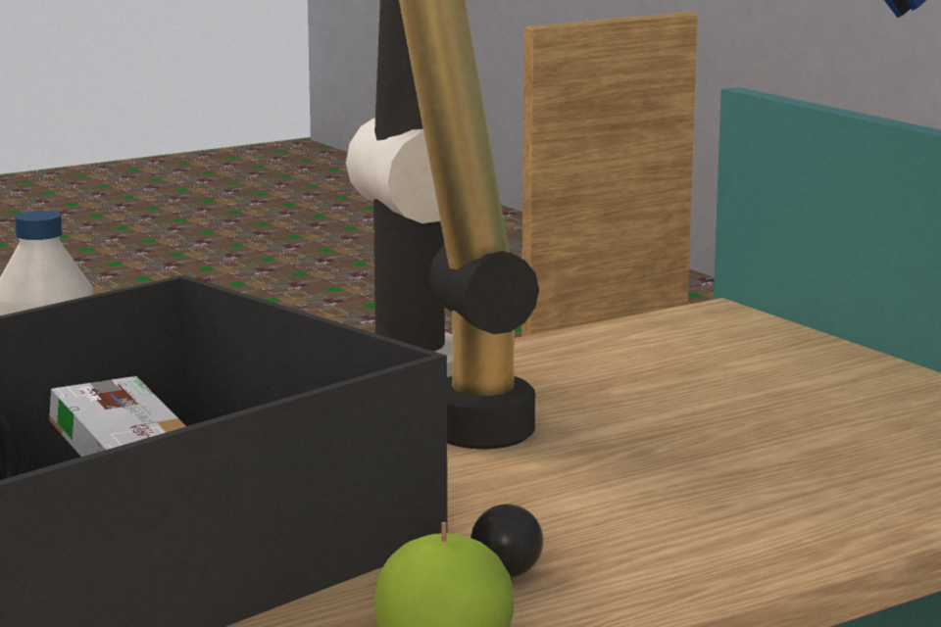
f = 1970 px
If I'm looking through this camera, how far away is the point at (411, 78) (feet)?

Looks like 4.6 feet.

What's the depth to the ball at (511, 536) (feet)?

I'd estimate 3.7 feet.

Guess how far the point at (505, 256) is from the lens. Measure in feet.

Depth: 4.4 feet.

